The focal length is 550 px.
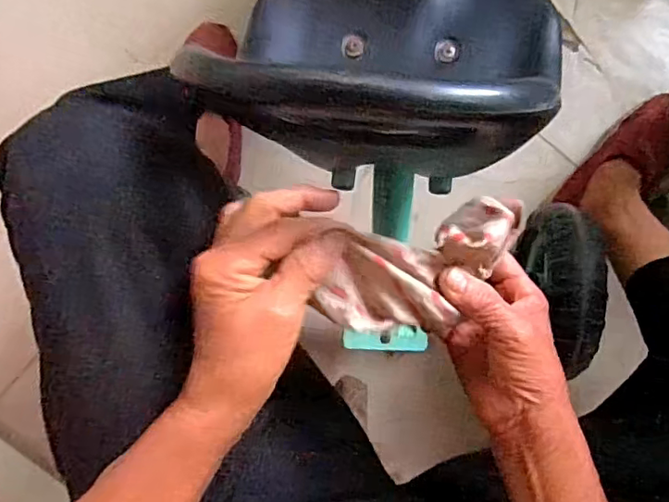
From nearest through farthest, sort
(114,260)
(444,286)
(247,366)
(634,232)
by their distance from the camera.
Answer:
(247,366) → (444,286) → (114,260) → (634,232)

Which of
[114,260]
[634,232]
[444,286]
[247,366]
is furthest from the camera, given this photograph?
[634,232]

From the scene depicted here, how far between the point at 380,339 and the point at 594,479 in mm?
276

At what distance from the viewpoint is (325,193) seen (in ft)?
1.148

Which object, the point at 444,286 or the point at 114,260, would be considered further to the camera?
the point at 114,260

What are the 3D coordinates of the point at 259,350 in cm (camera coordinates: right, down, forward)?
(-3.7, 5.2, 29.4)

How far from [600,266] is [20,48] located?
2.577 ft

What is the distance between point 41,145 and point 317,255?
169mm

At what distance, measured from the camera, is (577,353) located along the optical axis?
1.696 ft

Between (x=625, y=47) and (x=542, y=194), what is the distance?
222 mm

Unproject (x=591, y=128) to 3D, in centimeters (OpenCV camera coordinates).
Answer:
(35.3, -16.9, 71.6)

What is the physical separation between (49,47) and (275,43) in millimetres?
510

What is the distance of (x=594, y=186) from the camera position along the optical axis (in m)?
0.633

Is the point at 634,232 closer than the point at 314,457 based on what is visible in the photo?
No

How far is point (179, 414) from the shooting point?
30.4cm

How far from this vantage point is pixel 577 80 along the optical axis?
0.717 m

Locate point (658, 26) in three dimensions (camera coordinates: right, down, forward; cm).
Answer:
(43.2, -30.0, 68.5)

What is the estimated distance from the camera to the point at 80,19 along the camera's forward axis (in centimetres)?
80.9

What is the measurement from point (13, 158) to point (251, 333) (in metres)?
0.168

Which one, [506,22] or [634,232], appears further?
[634,232]

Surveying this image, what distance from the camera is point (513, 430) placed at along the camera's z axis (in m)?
0.324

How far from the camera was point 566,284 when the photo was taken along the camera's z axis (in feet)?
1.721

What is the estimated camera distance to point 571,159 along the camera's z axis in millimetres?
715
